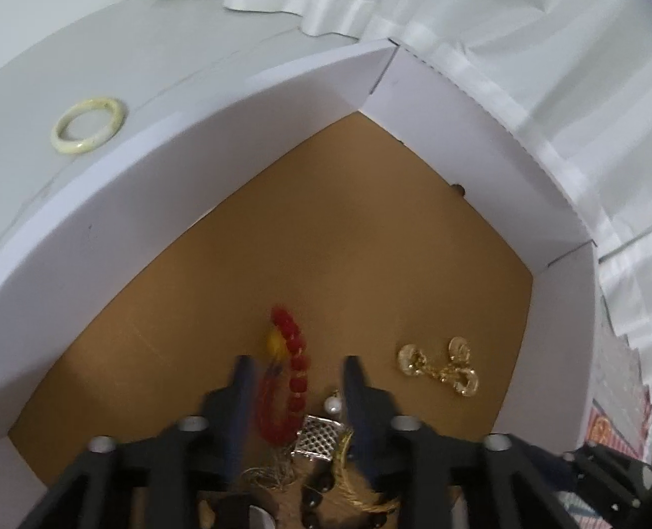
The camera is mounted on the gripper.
Length of the straight line joining the brown floor near (315, 205) and the yellow bead near (276, 343)? Report lengths in meters. Number only.
=> 0.115
What distance separates the surface at (361, 186) from the surface at (247, 196)? Report lengths in meters. Number only.
=> 0.102
How far off is the surface at (361, 186) from whoever took this picture? Report lengths in meters. Number only.
=> 0.269
